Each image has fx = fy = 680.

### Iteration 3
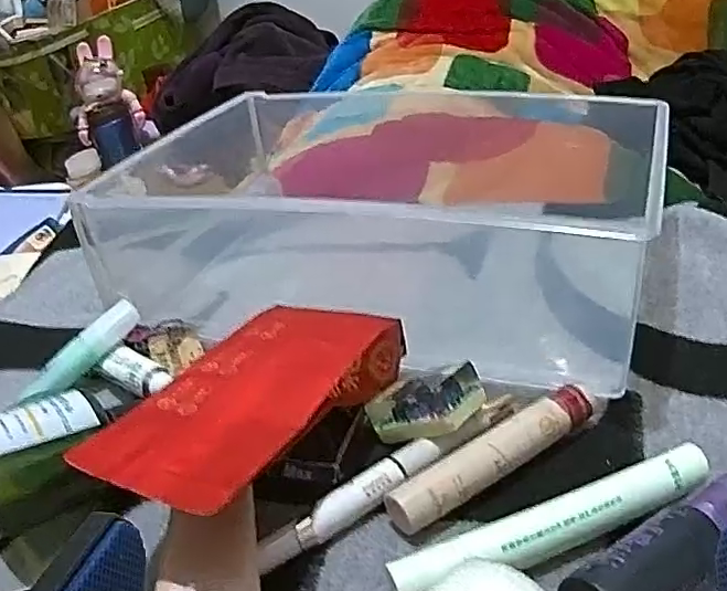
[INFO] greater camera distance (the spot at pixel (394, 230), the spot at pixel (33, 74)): the spot at pixel (33, 74)
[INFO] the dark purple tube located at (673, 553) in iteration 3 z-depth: 15.5 centimetres
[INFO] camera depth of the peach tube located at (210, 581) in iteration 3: 17.3 centimetres

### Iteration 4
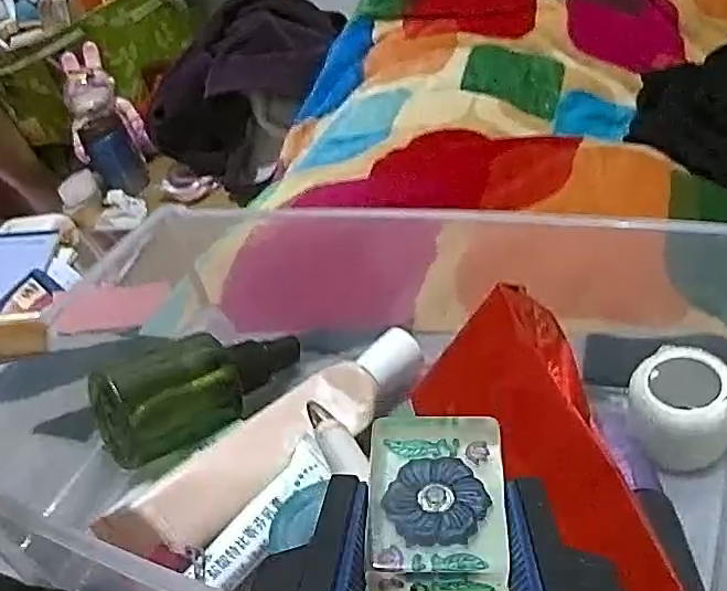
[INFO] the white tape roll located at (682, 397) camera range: 20.7 centimetres
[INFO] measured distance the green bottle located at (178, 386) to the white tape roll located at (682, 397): 18.4 centimetres
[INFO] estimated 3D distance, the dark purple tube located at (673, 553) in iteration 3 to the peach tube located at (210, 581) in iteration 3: 12.5 centimetres
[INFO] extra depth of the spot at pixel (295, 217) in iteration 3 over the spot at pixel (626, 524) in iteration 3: 6.4 centimetres
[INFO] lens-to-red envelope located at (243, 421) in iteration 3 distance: 19.5 centimetres
